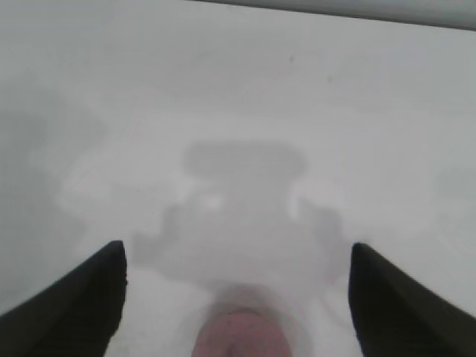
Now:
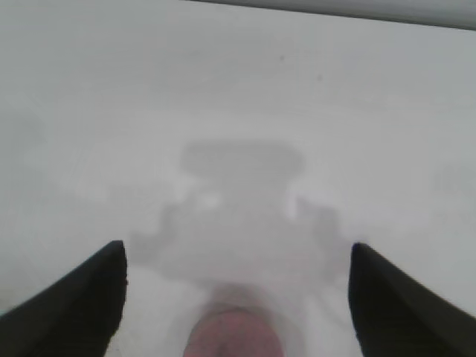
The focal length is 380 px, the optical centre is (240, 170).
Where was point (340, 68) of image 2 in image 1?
[345, 71]
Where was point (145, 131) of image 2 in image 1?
[151, 133]
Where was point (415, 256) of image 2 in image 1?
[420, 257]
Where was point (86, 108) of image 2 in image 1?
[93, 110]
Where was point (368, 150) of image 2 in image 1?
[373, 152]
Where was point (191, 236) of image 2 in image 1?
[197, 237]
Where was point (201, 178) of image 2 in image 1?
[207, 179]
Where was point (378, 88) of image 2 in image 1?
[383, 90]
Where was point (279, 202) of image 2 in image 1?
[285, 203]
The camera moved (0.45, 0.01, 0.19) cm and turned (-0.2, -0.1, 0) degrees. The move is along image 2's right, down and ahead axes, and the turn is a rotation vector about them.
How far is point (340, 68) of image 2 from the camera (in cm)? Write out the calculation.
Match in image 1: (345, 71)
Lens distortion: small
Corrected for the turn = (345, 71) rotated by (0.2, 0.1, 0) degrees = (346, 70)
Shift in x = 346 - 340 = 6 px, too small to triangulate
Depth ≈ 26.8 cm
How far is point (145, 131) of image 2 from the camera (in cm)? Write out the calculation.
Match in image 1: (151, 133)
Lens distortion: small
Corrected for the turn = (151, 133) rotated by (0.2, 0.1, 0) degrees = (152, 132)
Shift in x = 152 - 145 = 7 px, too small to triangulate
Depth ≈ 27.3 cm
